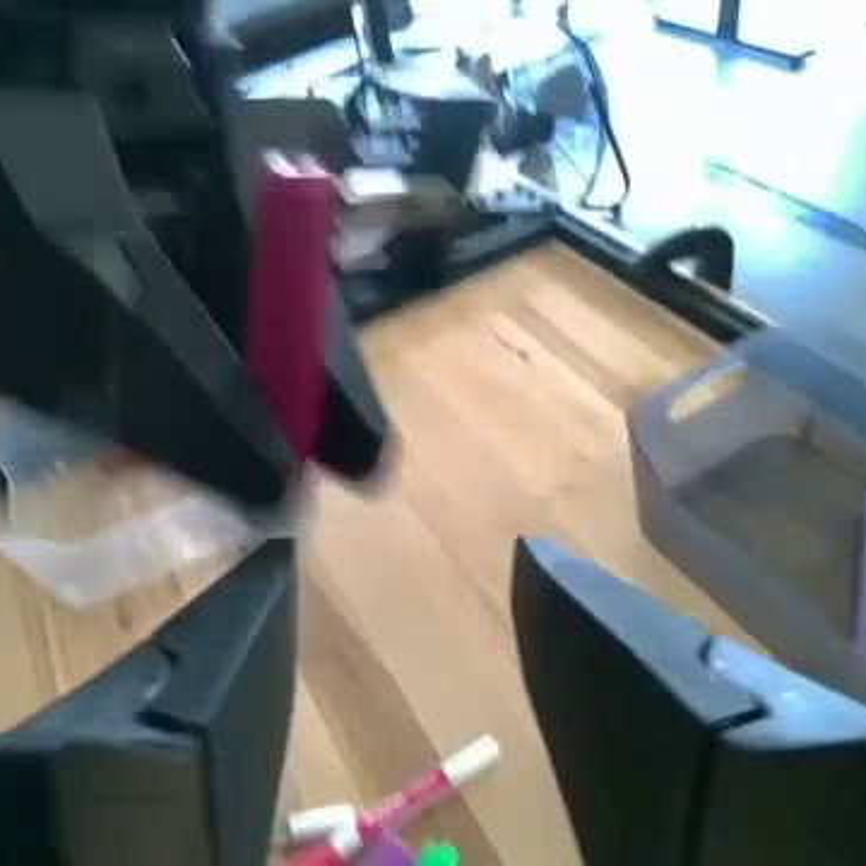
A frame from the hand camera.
[INFO] the pink marker near column 350, row 828 depth estimate (meters): 0.36
[INFO] jaw alignment to the pink marker near column 350, row 828 (meters): 0.01 left, 0.24 down
